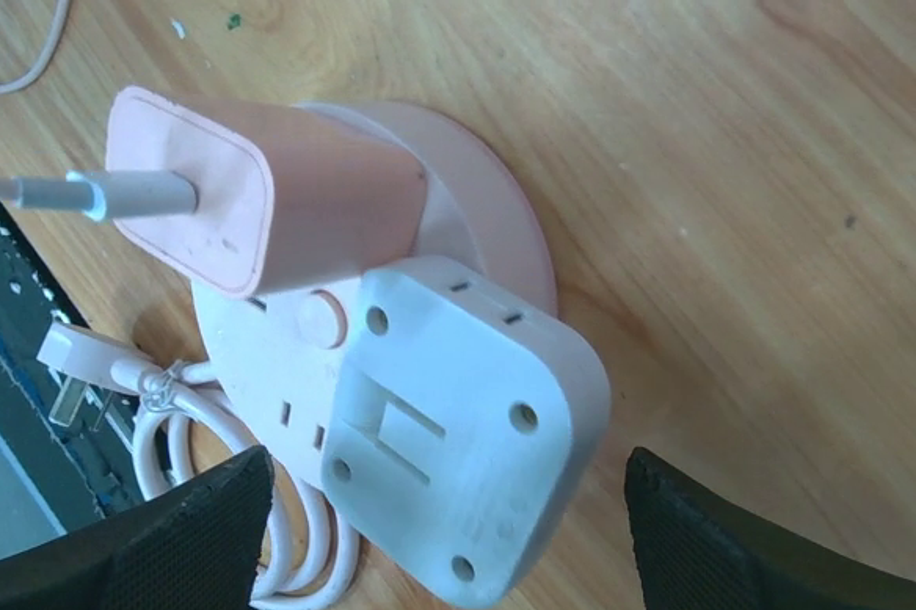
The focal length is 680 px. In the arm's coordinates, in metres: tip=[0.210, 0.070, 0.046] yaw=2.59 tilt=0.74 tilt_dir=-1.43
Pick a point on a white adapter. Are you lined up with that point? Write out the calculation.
White adapter: at (468, 424)
Going straight down, the gripper lands at: (447, 461)
Error right in the picture ≈ 0.013 m
Error up in the picture ≈ 0.016 m
Picture right, in the arm's axes = (cos(yaw), sin(yaw)) = (cos(2.59), sin(2.59)) = (-0.852, 0.524)
Picture up, in the arm's axes = (-sin(yaw), cos(yaw)) = (-0.524, -0.852)
Move = error right × picture right + error up × picture up = 0.013 × (-0.852, 0.524) + 0.016 × (-0.524, -0.852) = (-0.019, -0.007) m
Target = tip + move = (0.210, 0.070) + (-0.019, -0.007) = (0.191, 0.063) m
Distance to move = √((-0.019)² + (-0.007)²) = 0.02025 m
Lined up (within 0.02 m)? 0.02025 ≥ 0.02, so no
